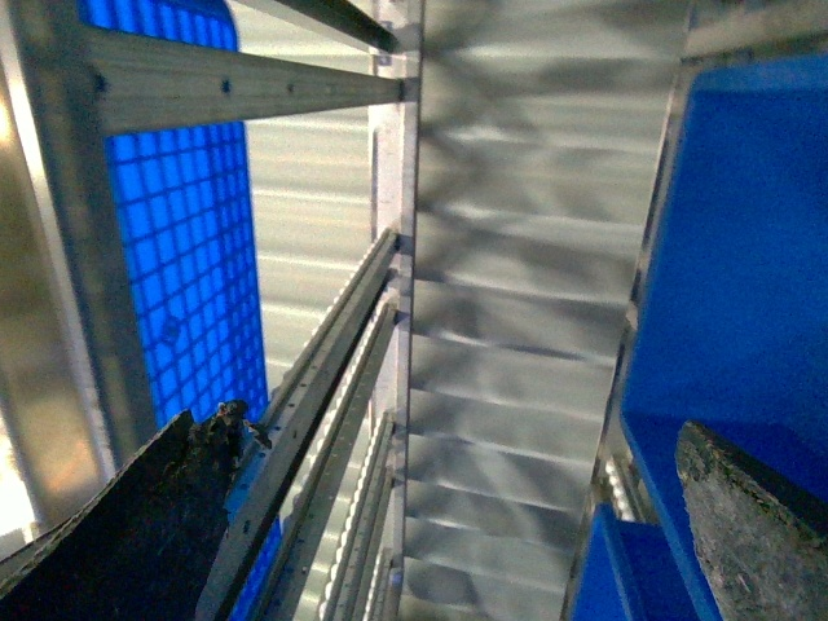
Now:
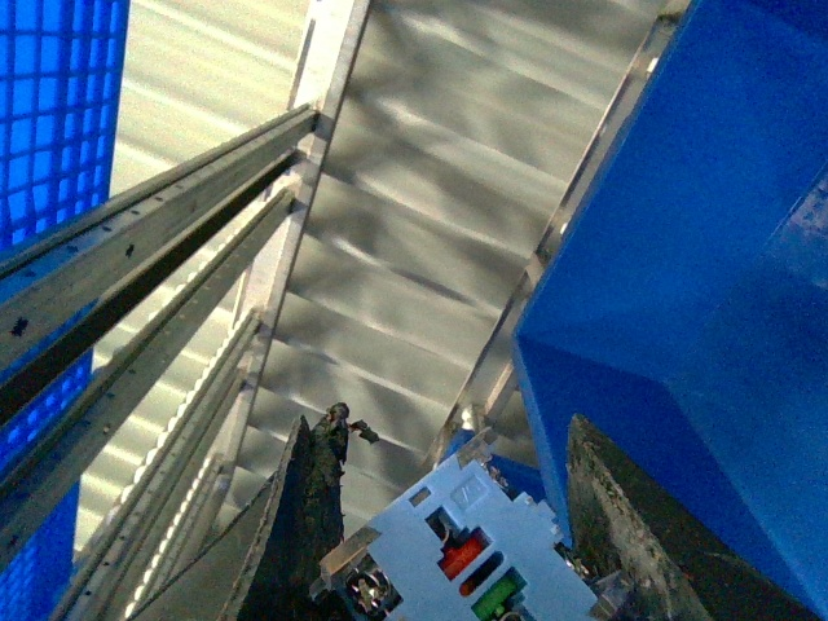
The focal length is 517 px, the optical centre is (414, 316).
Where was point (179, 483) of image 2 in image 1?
[360, 588]
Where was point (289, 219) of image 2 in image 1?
[396, 329]
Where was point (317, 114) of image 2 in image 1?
[398, 236]
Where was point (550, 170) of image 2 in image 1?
[623, 217]
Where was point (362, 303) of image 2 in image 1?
[480, 382]
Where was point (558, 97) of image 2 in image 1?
[610, 154]
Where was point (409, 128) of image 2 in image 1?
[480, 220]
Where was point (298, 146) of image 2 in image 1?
[390, 266]
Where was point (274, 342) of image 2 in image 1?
[411, 436]
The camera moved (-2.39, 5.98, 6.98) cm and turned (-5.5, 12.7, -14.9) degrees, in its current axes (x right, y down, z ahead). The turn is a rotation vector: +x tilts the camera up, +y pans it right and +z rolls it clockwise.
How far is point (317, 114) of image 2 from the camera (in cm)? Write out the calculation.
In image 1: (398, 236)
Lens distortion: small
Without the rotation = (398, 236) rotated by (5.5, -12.7, 14.9) degrees = (309, 165)
Shift in y = 165 - 114 = 51 px
Pixels from centre = 165 - 316 = -151 px
Depth = (focal length × move down - pixels from centre × move ahead) / shift = (517 × 5.98 - (-151) × 6.98) / 51 = (3091.66 - (-1053.98)) / 51 = 4145.64 / 51 = 81.3 cm
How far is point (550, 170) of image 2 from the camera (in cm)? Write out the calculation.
In image 1: (623, 217)
Lens distortion: small
Without the rotation = (623, 217) rotated by (5.5, -12.7, 14.9) degrees = (526, 214)
Shift in y = 214 - 170 = 44 px
Pixels from centre = 214 - 316 = -102 px
Depth = (focal length × move down - pixels from centre × move ahead) / shift = (517 × 5.98 - (-102) × 6.98) / 44 = (3091.66 - (-711.96)) / 44 = 3803.62 / 44 = 86.4 cm
